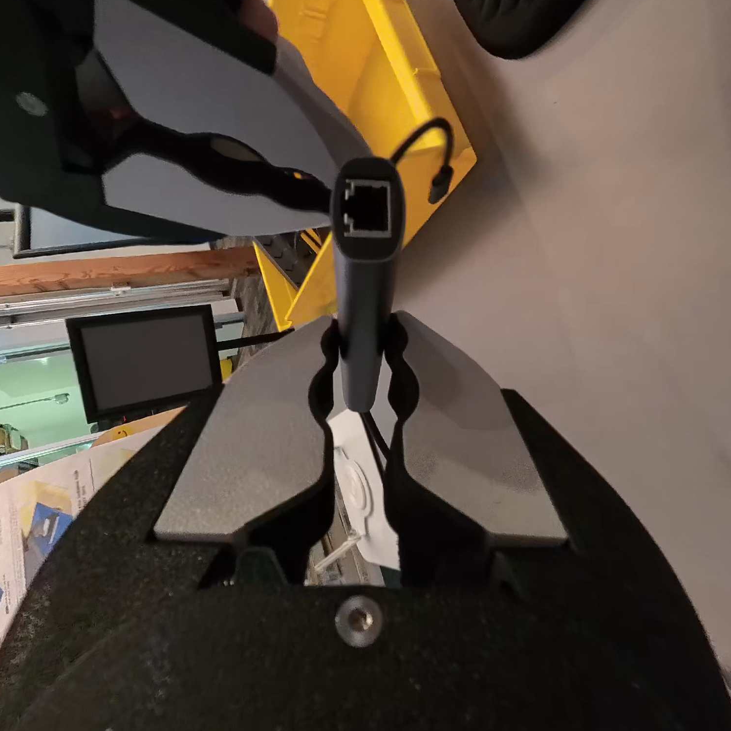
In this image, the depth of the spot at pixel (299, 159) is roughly 12 centimetres.
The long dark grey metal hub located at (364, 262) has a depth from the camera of 8 centimetres.
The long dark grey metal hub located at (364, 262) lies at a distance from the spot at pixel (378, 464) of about 49 centimetres.
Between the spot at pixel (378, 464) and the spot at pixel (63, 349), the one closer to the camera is the spot at pixel (378, 464).
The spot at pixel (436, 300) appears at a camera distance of 37 centimetres.
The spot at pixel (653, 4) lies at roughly 18 centimetres from the camera.
